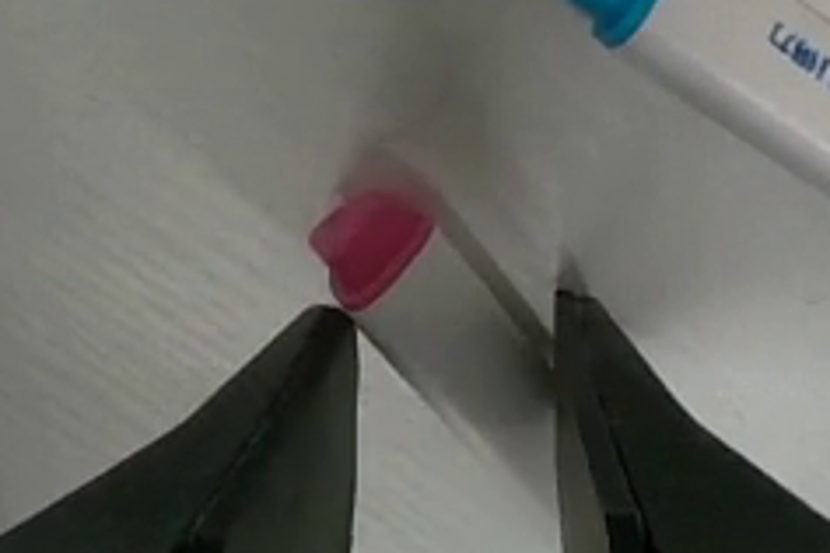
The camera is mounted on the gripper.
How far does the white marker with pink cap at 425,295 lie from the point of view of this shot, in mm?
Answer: That's 150 mm.
